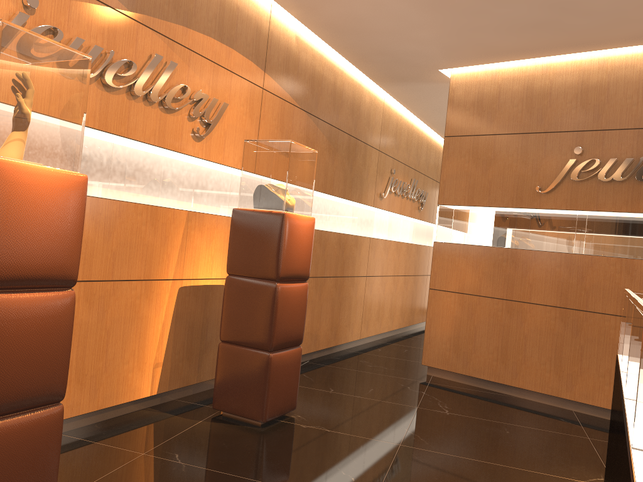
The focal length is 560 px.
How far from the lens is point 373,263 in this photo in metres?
7.52

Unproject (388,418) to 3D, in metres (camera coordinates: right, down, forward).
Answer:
(0.52, 1.38, 4.35)

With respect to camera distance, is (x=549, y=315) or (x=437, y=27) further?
(x=549, y=315)

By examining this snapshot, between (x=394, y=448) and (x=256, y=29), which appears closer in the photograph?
(x=394, y=448)

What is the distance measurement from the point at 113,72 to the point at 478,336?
419cm

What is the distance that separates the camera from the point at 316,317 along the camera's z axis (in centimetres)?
615

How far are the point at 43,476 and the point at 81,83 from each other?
1634 millimetres

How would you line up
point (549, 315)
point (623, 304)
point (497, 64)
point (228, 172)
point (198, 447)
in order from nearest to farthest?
1. point (623, 304)
2. point (198, 447)
3. point (228, 172)
4. point (549, 315)
5. point (497, 64)

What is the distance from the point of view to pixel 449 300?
5.91 m

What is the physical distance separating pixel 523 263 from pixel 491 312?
23.1 inches

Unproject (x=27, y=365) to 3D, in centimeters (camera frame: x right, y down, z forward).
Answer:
(-115, 49, 218)

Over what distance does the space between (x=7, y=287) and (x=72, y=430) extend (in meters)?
1.71

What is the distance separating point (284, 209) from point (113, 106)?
50.1 inches

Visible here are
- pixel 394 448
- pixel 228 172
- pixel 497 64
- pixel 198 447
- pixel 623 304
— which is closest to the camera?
pixel 623 304

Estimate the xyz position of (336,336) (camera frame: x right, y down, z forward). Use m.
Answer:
(0.18, 1.14, 6.65)

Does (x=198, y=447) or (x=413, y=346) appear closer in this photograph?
(x=198, y=447)

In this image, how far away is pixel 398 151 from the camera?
26.2 feet

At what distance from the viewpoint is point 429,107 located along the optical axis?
7.61 metres

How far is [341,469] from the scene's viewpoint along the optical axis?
128 inches

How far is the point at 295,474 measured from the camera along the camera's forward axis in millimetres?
3122

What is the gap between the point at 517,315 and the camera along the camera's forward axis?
5.46m

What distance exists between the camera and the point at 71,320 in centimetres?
235

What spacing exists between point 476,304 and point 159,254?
10.9 ft
